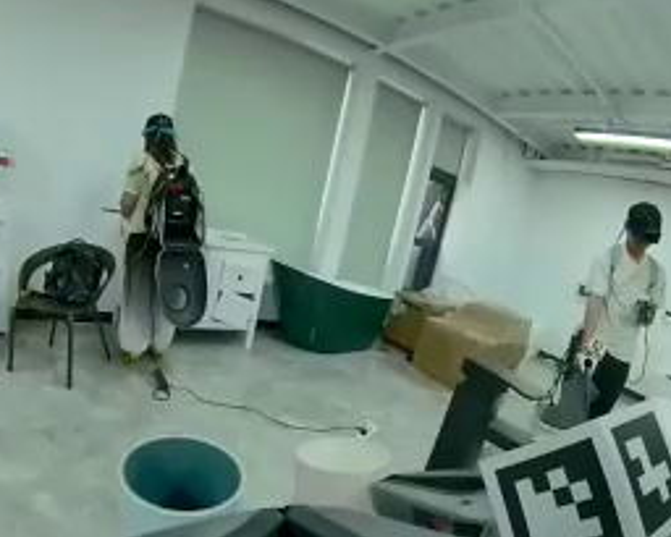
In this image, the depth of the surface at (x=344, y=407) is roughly 2.34 metres.
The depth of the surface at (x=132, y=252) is 2.05 metres.
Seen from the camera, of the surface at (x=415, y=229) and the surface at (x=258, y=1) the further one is the surface at (x=415, y=229).
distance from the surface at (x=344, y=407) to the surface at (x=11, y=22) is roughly 3.30 metres
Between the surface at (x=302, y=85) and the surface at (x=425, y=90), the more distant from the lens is the surface at (x=425, y=90).
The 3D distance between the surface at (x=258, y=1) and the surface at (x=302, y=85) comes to 0.80 metres.
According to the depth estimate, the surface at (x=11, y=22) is 1.86 metres from the camera.
